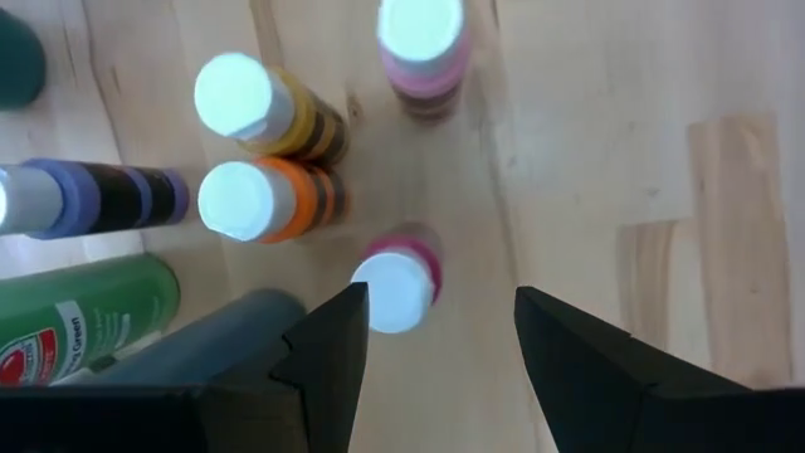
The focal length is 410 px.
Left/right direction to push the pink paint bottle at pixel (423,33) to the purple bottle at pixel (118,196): left.
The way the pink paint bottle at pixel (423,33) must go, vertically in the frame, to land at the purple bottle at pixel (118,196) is down.
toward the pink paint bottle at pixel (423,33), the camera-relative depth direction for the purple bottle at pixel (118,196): closer
